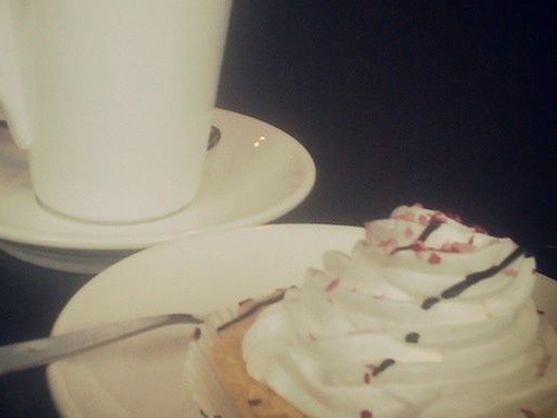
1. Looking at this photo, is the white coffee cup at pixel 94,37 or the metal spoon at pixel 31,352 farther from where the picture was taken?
white coffee cup
